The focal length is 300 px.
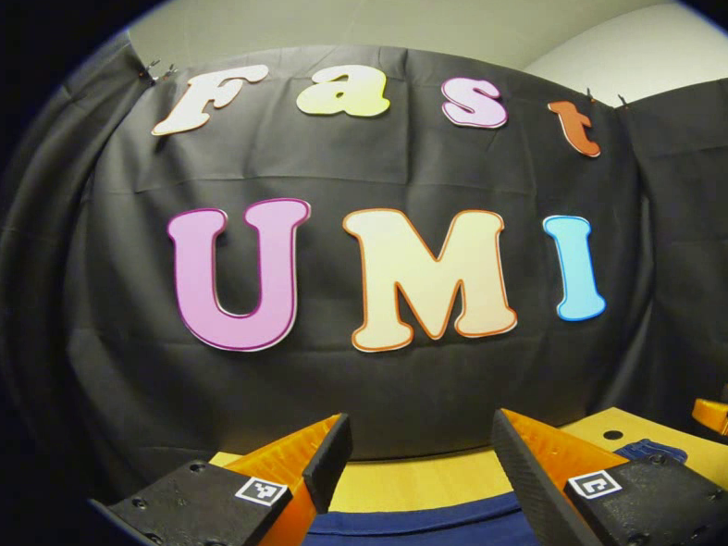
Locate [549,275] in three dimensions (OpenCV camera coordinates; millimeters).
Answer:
(198, 1, 275)

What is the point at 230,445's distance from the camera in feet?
0.794

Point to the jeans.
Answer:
[420, 539]

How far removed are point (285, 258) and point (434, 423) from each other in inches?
9.08

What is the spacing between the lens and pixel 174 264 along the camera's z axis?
23.7 centimetres

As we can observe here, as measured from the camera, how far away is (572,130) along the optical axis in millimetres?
292

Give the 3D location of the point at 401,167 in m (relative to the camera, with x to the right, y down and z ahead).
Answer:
(0.032, -0.113, 0.263)

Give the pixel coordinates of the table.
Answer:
(420, 483)

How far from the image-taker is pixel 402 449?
261 millimetres

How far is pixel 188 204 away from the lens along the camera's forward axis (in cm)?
24.0

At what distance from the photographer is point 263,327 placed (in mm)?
243

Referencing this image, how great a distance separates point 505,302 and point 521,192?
136 millimetres

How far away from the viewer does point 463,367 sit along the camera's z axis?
25.7cm

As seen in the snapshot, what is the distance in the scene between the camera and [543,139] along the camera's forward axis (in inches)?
11.22

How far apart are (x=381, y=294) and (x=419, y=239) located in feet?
0.211
